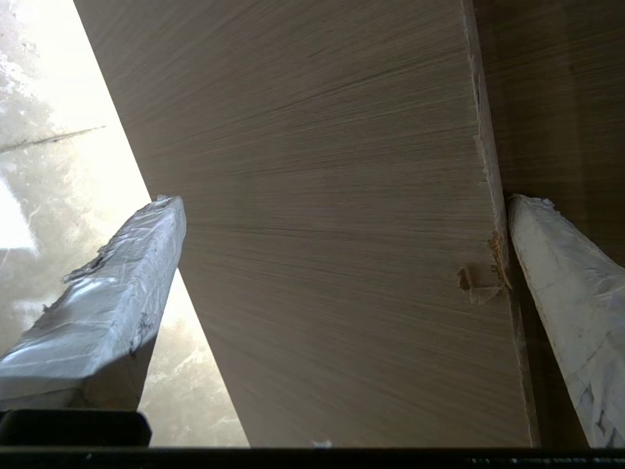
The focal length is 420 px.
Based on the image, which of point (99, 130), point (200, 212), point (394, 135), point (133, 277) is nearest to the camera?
point (133, 277)

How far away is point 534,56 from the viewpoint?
3.81 inches

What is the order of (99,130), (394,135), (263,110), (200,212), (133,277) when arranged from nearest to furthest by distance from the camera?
(133,277) → (394,135) → (263,110) → (200,212) → (99,130)

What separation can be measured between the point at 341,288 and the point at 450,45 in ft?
0.306

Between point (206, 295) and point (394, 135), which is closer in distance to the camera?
point (394, 135)

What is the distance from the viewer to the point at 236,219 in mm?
207

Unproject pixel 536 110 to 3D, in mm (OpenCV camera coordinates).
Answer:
(54, -30, 101)

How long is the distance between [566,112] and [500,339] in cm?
6.8

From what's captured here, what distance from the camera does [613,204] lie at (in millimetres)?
97

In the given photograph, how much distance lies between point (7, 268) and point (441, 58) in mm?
468

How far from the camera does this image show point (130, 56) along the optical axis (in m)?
0.228

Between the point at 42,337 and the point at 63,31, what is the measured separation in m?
0.485

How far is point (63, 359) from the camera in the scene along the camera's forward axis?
0.226 ft

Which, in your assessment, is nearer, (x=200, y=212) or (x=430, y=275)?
(x=430, y=275)

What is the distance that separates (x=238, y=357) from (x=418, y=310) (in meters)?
0.173

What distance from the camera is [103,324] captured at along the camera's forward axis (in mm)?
76

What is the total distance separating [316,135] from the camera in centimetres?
14.2

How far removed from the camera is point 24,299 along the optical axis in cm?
43.1

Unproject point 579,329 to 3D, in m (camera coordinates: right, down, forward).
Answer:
(0.051, 0.018, 0.080)

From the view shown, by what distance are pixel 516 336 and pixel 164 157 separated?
0.667 ft

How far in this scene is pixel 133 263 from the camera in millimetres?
94

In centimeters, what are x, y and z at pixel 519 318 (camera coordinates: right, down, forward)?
(6.1, 2.5, 12.4)

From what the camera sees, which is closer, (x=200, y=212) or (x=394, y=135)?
(x=394, y=135)
